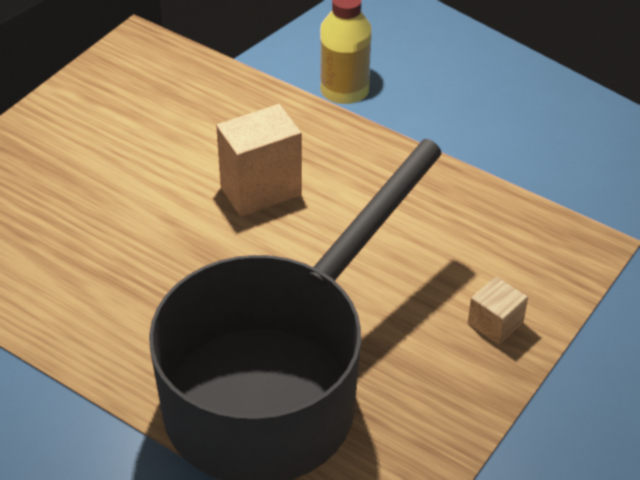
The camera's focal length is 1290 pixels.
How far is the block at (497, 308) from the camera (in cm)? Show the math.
Real span ≈ 4.8 cm
Edges: (482, 332), (512, 287)
Span in the image = sqrt((512 - 482)^2 + (332 - 287)^2) = 54 px
Distance = focal length * real span / span in the image = 1290 * 4.8 / 54 = 114.7 cm
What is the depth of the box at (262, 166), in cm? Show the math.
Real span ≈ 9.2 cm
Edges: (246, 115), (275, 203)
Span in the image = sqrt((275 - 246)^2 + (203 - 115)^2) = 93 px
Distance = focal length * real span / span in the image = 1290 * 9.2 / 93 = 127.6 cm
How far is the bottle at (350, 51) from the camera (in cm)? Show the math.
Real span ≈ 5.2 cm
Edges: (320, 50), (370, 52)
Span in the image = sqrt((370 - 320)^2 + (52 - 50)^2) = 50 px
Distance = focal length * real span / span in the image = 1290 * 5.2 / 50 = 134.2 cm
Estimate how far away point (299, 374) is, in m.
1.119
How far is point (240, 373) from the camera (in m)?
1.119
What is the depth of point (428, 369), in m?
1.128
